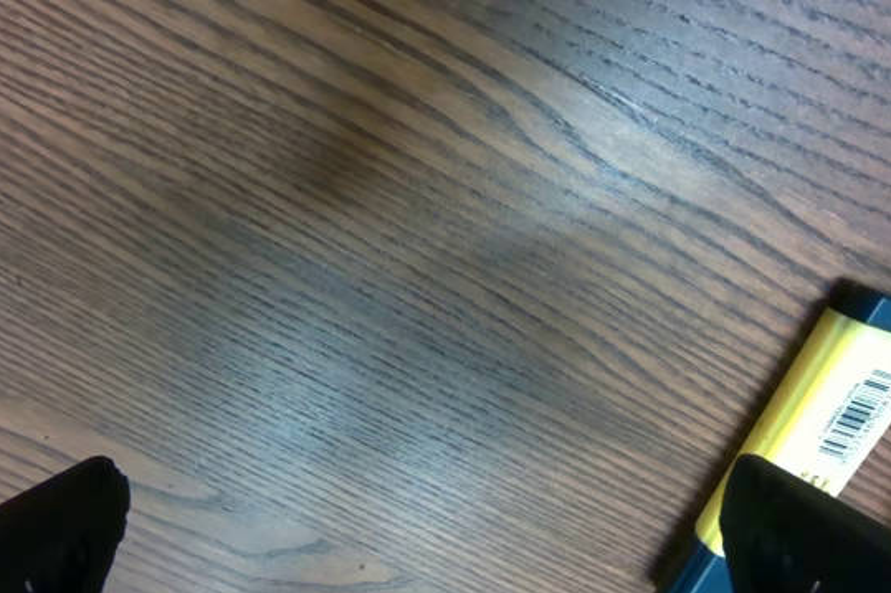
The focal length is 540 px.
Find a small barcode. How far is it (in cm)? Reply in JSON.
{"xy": [867, 395], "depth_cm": 13.3}
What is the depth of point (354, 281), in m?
0.151
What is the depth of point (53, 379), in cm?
17.3
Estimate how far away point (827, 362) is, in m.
0.134
